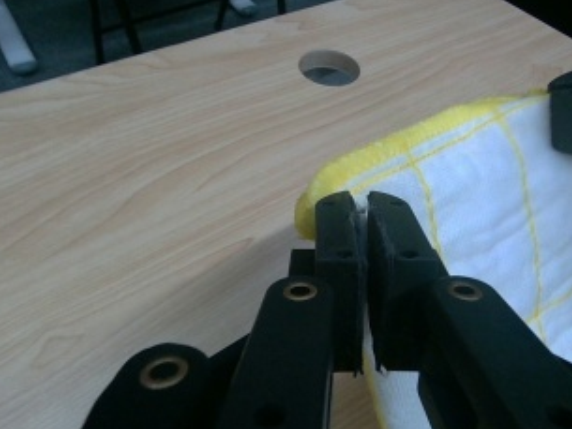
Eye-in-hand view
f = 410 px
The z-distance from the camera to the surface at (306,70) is 13.6 inches.
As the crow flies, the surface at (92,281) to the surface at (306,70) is 9.3 inches.
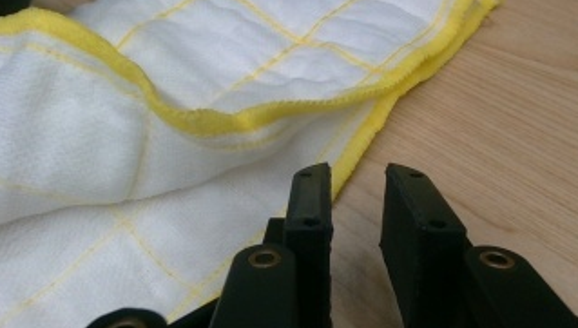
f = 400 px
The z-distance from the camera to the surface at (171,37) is 6.0 inches.
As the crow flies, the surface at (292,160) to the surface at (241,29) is 2.4 inches.
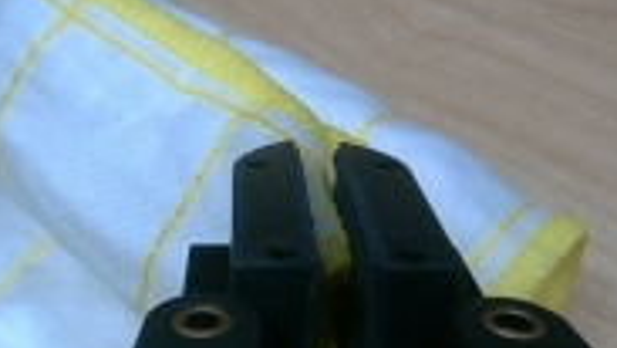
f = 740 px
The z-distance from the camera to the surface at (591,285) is 6.8 inches.
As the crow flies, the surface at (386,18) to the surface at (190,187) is 5.7 inches.
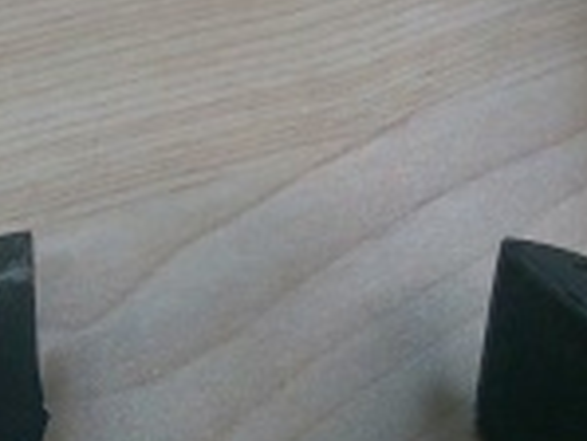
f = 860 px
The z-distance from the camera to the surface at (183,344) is 4.3 inches.
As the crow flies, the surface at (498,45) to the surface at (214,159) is 2.0 inches.
